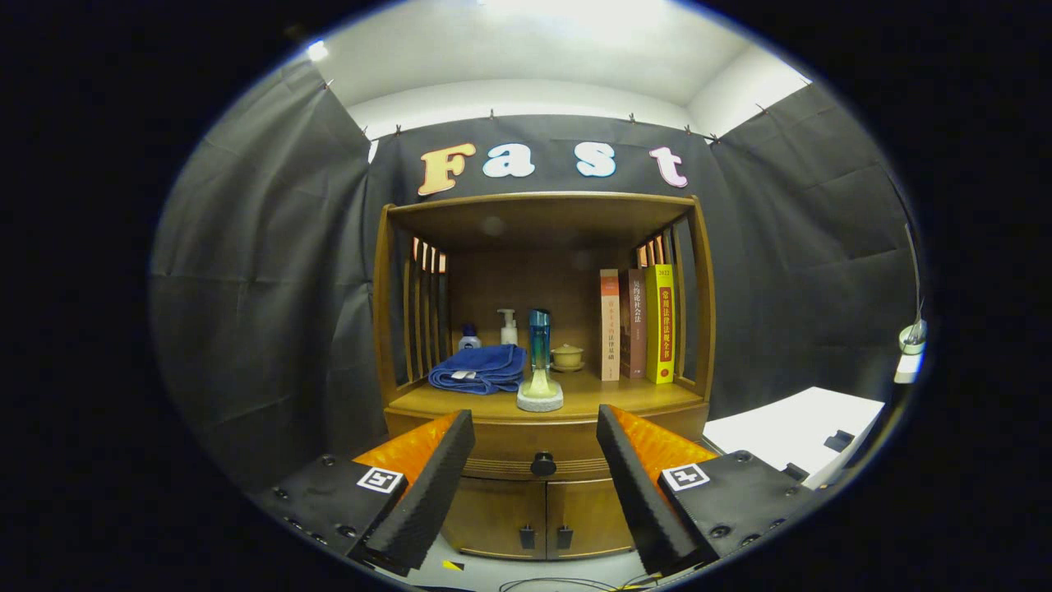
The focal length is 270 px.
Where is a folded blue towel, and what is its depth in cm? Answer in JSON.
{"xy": [479, 367], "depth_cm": 54.2}
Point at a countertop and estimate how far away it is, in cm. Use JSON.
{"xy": [608, 396], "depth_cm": 47.2}
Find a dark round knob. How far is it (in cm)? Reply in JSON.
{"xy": [543, 464], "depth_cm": 34.4}
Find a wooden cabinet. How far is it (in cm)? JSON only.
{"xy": [499, 407], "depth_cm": 43.5}
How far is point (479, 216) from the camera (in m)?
0.50
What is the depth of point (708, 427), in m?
0.49
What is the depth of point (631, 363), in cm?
58.3
